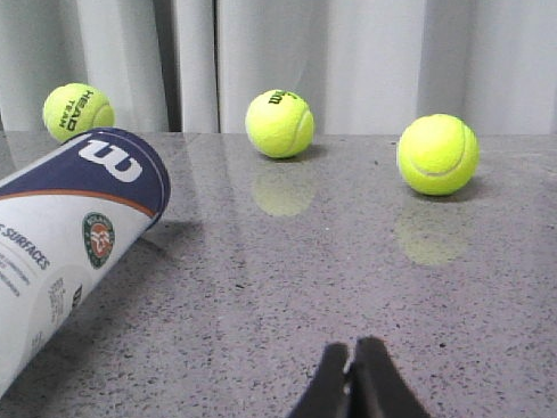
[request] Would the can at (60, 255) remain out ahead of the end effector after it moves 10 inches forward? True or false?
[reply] False
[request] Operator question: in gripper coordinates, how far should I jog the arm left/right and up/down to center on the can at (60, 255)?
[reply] 5.6 inches to the left; 1.4 inches down
